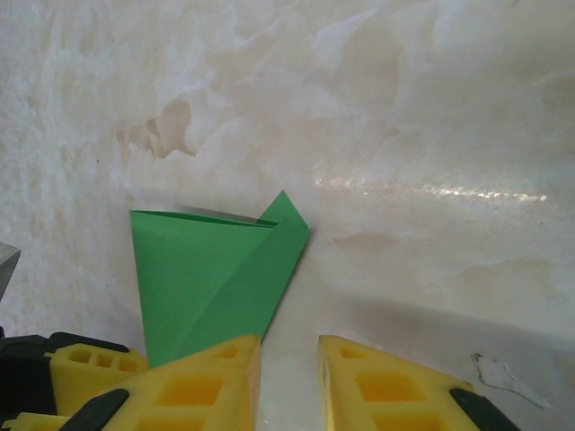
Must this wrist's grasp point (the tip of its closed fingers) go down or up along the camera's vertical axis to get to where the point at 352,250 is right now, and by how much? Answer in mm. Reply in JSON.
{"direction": "up", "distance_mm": 26}

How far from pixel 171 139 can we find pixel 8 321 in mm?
440

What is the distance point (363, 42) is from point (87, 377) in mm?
188

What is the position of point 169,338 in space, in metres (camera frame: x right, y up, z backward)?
(-0.054, -0.054, -0.159)

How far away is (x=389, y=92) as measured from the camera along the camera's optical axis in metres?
0.099

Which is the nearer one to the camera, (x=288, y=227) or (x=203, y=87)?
(x=288, y=227)

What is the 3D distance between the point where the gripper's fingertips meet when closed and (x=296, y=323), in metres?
0.035

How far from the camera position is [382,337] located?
106 millimetres

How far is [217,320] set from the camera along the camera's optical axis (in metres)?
0.141

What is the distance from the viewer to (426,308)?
97mm

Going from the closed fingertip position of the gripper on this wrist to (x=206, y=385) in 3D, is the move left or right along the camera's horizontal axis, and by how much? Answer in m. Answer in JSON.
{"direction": "left", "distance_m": 0.017}

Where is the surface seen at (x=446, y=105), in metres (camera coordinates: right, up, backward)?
(0.040, 0.029, -0.089)

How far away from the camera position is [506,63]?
80 millimetres

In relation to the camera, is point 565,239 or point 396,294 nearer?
point 565,239

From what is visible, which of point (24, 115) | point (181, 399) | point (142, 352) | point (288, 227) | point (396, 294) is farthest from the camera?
point (24, 115)

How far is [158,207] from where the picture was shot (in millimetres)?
184

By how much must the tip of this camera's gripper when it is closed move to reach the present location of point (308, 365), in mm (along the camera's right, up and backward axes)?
(7, -17, -33)

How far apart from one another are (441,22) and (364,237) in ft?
0.198

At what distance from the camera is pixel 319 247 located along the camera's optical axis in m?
0.119

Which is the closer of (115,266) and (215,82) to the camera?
(215,82)

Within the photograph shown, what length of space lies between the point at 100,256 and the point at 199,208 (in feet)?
0.395

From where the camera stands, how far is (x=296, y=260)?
0.405ft

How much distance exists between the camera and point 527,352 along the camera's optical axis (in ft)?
0.268

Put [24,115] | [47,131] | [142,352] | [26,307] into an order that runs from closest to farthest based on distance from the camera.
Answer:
1. [142,352]
2. [47,131]
3. [24,115]
4. [26,307]

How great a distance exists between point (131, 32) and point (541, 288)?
0.213 metres

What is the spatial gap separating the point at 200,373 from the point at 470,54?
95mm

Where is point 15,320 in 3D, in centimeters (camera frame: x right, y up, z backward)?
(-32.6, -12.1, -41.9)
